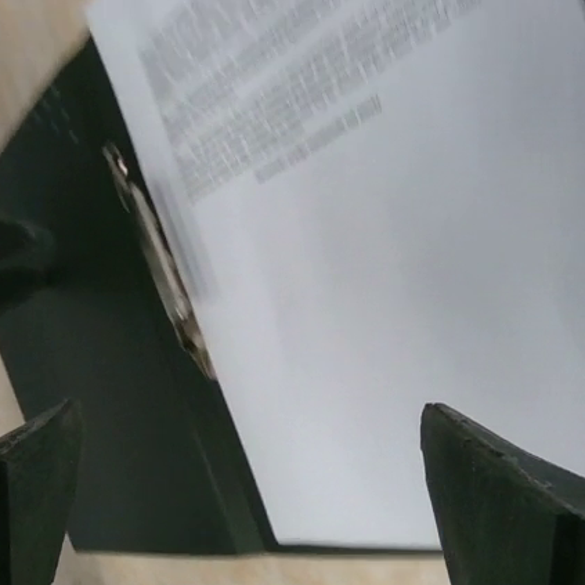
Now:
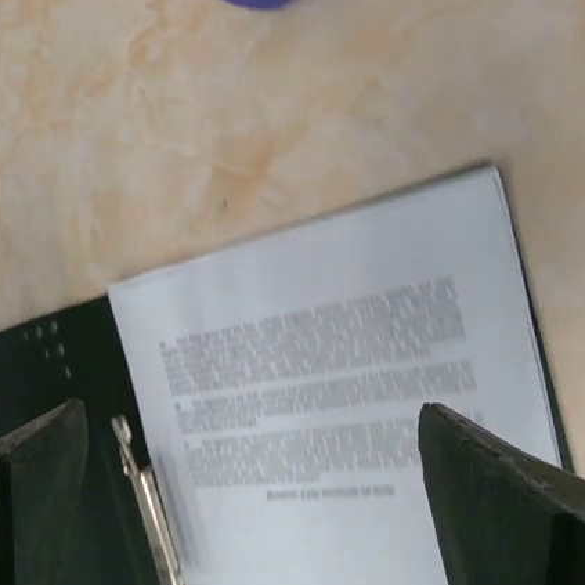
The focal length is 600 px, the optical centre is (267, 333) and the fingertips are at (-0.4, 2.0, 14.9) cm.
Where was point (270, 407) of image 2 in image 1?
[245, 69]
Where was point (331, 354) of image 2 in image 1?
out of view
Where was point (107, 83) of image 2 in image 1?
out of view
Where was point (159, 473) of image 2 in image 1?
[159, 204]
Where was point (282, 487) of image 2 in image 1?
[269, 160]
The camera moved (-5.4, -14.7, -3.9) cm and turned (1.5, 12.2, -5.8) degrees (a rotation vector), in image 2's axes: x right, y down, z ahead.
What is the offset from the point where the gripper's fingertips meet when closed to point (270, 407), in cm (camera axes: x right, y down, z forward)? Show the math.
Same point in image 1: (245, 69)
Lens distortion: small
Without the rotation = (245, 69) rotated by (-1.5, -12.2, 5.8) degrees = (142, 74)
Parallax in y = 74 - 407 = -333 px
Pixels from centre = 74 - 333 = -259 px
Depth = (focal length × move down - pixels from centre × move ahead) / parallax = (600 × (-14.7) - (-259) × (-3.9)) / (-333) = (-8820 - 1010.1) / (-333) = -9830.1 / (-333) = 29.5 cm
Right of the camera = (x - centre x) × depth / focal length = (270 - 267) × 29.5 / 600 = 0.1 cm
Down from the camera = (y - centre y) × depth / focal length = (407 - 333) × 29.5 / 600 = 3.6 cm
Offset = (right, down, depth) - fingertips = (0.1, 3.6, 29.5) - (-0.4, 2.0, 14.9) = (0.5, 1.6, 14.6) cm
Is that point where the fingertips would close? no
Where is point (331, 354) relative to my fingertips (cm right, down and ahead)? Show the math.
Same point in image 1: out of view, so can't triangulate
Depth ≈ 27.1 cm
Right of the camera = (x - centre x) × depth / focal length = (331 - 267) × 27.1 / 600 = 2.9 cm
Down from the camera = (y - centre y) × depth / focal length = (354 - 333) × 27.1 / 600 = 0.9 cm
Offset = (right, down, depth) - fingertips = (2.9, 0.9, 27.1) - (-0.4, 2.0, 14.9) = (3.3, -1.1, 12.2) cm
Is that point where the fingertips would close? no
